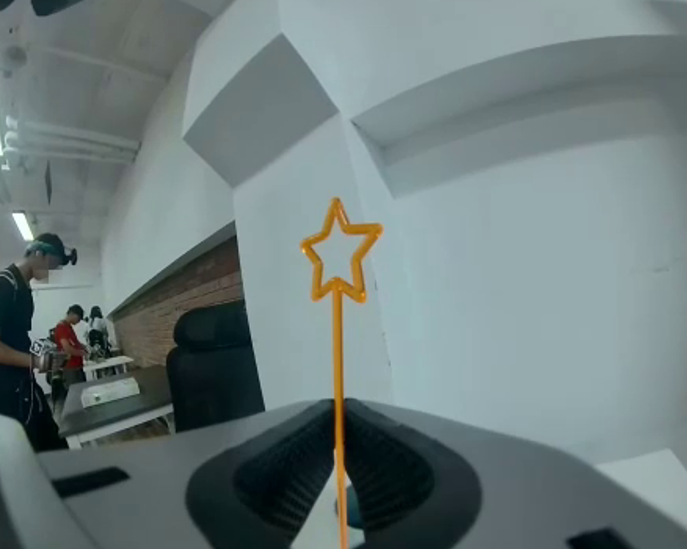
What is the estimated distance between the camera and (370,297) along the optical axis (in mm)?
412

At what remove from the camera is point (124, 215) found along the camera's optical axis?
193.5cm

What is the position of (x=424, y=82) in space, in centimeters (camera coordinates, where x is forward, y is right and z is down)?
(37.4, 15.3, -36.7)

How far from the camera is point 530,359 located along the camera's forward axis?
0.41 meters

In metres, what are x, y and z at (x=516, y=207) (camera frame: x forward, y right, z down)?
(0.426, 0.360, -0.142)

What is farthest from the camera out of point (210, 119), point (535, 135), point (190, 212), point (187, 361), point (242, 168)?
point (190, 212)

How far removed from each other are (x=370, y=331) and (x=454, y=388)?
280mm

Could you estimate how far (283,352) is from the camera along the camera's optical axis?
1.785ft

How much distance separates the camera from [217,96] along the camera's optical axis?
1.445 feet

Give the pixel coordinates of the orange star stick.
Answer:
(338, 344)

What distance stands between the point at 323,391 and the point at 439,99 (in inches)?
26.38

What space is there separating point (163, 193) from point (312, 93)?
4.084 ft

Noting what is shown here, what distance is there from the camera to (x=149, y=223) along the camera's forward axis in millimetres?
1316

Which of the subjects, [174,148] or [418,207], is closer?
[418,207]

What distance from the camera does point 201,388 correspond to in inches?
28.88

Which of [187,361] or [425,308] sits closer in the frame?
[425,308]

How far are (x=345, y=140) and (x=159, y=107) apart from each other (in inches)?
84.58

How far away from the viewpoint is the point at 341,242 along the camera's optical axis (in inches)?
17.55
